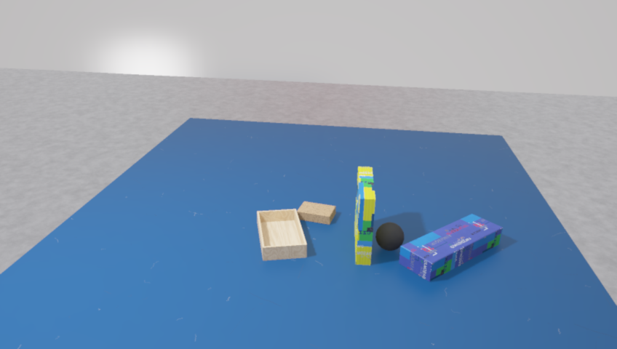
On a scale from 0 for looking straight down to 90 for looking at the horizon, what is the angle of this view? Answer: About 67 degrees
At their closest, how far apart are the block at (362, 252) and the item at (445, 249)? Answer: About 3.8 centimetres
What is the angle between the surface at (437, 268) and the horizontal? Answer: About 90 degrees
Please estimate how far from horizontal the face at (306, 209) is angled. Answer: About 2 degrees
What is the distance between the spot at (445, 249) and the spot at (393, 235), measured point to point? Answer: About 7.0 centimetres
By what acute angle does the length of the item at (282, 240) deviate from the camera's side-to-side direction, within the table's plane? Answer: About 81 degrees
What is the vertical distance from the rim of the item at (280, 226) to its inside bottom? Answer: About 1.8 centimetres
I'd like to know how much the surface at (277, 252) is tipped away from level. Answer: About 90 degrees
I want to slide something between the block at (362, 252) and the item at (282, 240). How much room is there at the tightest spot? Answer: About 6.7 centimetres
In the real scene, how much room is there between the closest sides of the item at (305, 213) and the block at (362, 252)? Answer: About 3.7 centimetres
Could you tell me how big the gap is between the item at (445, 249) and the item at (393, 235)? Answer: About 1.5 centimetres
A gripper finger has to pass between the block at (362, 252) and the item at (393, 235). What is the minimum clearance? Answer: About 0.8 centimetres
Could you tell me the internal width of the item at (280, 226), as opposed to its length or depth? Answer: About 5.5 centimetres
